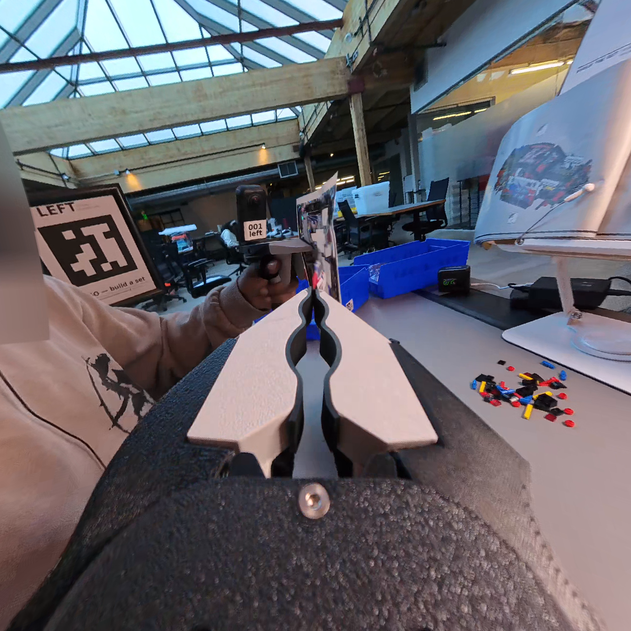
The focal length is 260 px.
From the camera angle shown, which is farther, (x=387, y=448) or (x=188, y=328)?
(x=188, y=328)

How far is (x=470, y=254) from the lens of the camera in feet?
11.750

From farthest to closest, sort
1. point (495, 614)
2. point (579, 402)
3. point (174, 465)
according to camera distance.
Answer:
point (579, 402)
point (174, 465)
point (495, 614)

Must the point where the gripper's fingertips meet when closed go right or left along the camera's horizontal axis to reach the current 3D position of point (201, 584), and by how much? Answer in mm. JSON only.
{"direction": "left", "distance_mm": 17}

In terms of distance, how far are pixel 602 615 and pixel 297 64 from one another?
255.86 inches

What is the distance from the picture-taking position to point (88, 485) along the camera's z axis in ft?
0.811

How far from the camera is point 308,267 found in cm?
32.4

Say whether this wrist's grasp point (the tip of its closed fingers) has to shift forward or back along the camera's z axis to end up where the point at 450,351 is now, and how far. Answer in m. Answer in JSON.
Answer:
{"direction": "forward", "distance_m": 0.308}

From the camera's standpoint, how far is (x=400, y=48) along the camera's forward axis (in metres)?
4.265

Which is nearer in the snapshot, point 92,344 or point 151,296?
point 92,344

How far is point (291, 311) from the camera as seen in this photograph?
4.42 inches

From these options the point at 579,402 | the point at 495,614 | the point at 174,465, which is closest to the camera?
the point at 495,614

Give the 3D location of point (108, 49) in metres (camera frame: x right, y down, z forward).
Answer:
(-3.449, -4.442, 4.420)

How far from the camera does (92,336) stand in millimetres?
364

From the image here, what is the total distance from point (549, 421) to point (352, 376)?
34.4cm

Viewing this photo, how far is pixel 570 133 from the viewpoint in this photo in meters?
0.346

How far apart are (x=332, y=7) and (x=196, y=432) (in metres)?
6.954

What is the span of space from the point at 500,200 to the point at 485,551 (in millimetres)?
534

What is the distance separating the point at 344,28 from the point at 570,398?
259.29 inches

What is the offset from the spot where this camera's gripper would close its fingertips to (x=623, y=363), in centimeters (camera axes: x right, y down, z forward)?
(40.0, 7.7, 19.1)

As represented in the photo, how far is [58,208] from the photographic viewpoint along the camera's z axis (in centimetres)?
63.4

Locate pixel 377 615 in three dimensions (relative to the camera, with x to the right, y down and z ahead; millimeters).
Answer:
(9, 43, 38)

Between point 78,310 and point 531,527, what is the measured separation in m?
0.499

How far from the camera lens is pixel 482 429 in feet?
0.219

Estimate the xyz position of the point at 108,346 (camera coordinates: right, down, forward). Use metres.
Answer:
(-0.323, 0.049, 0.413)

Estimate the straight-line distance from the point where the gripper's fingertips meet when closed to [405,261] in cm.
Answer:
64.2

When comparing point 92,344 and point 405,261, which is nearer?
point 92,344
